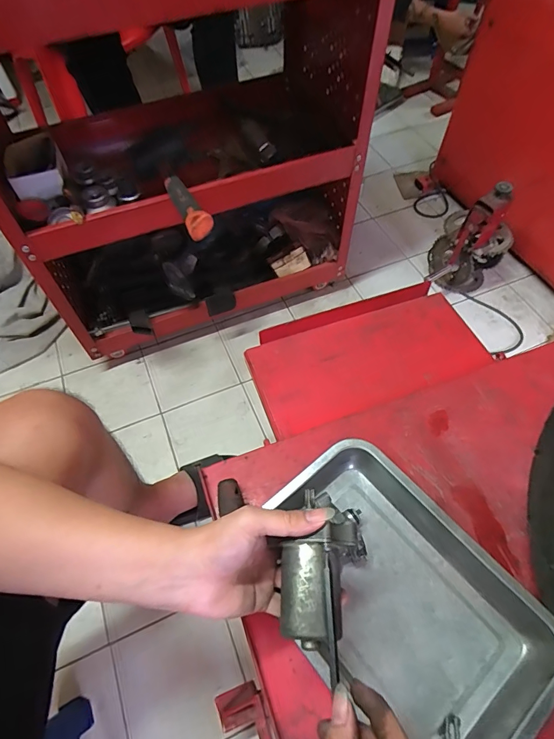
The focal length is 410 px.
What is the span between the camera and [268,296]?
1055 millimetres

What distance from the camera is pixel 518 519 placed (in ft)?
1.64

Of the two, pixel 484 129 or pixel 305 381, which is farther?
pixel 484 129

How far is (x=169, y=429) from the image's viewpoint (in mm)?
927

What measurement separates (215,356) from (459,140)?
0.99 m

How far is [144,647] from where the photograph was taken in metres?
0.71

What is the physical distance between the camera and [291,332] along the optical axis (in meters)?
0.67

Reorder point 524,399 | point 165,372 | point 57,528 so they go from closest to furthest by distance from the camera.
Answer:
point 57,528, point 524,399, point 165,372

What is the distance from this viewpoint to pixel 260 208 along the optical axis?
1034mm

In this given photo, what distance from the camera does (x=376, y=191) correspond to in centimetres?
137.0

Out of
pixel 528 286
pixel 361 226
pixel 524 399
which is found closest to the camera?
pixel 524 399

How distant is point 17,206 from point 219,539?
712 millimetres

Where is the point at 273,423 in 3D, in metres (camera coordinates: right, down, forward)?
(-0.005, 0.076, 0.581)

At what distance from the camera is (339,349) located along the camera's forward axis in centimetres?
65.6

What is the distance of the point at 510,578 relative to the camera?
1.411ft

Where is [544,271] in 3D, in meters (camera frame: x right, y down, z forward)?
(0.778, -0.285, 1.187)

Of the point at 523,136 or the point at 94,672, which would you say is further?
the point at 523,136

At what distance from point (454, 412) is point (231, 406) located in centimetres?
51.9

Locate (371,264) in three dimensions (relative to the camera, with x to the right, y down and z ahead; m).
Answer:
(0.280, -0.310, 1.201)

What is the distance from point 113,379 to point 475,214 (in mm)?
939

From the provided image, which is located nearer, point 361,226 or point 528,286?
point 528,286

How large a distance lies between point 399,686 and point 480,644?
0.321ft

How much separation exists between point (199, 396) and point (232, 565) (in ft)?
2.22
